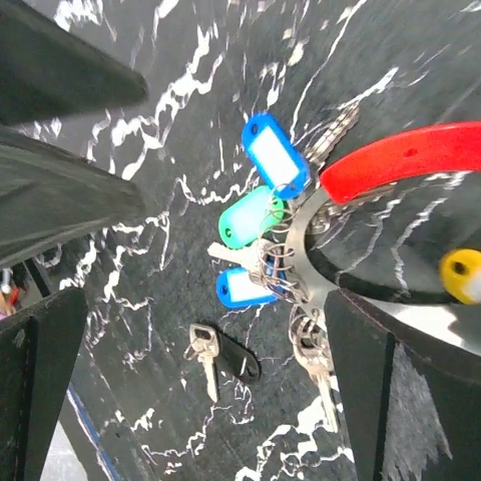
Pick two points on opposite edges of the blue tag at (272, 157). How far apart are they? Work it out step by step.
Real span ≈ 2.0 cm
Endpoints: (257, 169), (290, 144)
Apparent span = √((290 − 257)² + (169 − 144)²) = 41 px
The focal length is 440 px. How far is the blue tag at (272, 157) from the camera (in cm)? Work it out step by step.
Depth = focal length × real span ÷ apparent span = 440 × 2.0 ÷ 41 = 21.5 cm
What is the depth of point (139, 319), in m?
0.325
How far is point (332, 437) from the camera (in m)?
0.225
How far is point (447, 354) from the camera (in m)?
0.084
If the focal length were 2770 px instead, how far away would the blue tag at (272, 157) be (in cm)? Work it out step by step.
Depth = focal length × real span ÷ apparent span = 2770 × 2.0 ÷ 41 = 135.1 cm
